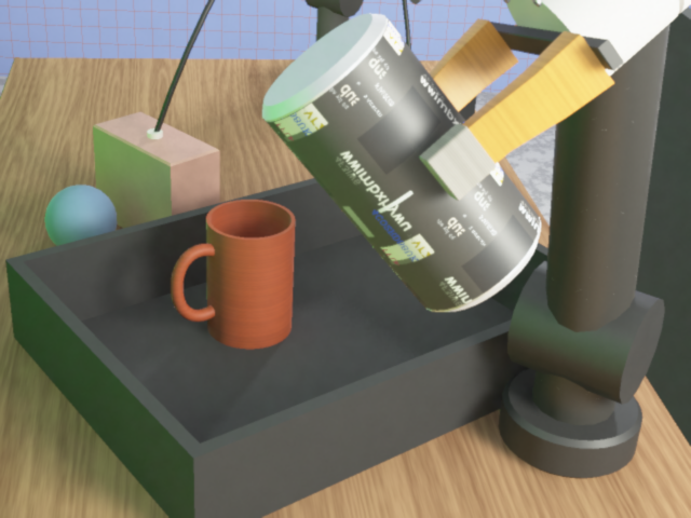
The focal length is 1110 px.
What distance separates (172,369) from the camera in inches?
35.59

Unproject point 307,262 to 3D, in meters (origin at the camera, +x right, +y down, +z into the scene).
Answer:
(-0.037, 0.004, 1.071)

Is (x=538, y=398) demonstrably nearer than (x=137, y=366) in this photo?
Yes

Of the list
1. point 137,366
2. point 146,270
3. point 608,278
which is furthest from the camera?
point 146,270

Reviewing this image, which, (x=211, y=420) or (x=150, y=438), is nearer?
(x=150, y=438)

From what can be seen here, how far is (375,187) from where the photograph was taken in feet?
1.49

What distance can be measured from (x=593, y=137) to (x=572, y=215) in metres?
0.06

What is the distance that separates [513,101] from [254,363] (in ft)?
1.71

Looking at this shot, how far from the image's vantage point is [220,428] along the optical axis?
2.756 ft

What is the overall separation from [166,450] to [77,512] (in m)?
0.09

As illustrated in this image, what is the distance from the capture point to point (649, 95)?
659mm

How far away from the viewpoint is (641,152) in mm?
684

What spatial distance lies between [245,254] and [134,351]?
12.9 centimetres

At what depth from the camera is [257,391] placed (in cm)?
88.5

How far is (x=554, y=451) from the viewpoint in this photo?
2.639 feet

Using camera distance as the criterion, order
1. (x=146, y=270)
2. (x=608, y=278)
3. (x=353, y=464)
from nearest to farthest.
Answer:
1. (x=608, y=278)
2. (x=353, y=464)
3. (x=146, y=270)

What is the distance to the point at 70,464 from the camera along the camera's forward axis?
80.0 cm

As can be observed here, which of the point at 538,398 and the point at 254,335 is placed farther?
the point at 254,335

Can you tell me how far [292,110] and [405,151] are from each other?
4.8 centimetres

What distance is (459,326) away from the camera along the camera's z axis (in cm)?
98.5

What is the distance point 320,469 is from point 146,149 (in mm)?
405

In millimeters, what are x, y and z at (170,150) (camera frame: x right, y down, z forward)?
(-165, -102, 1049)

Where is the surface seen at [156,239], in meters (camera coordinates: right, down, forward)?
(-0.165, -0.017, 0.972)
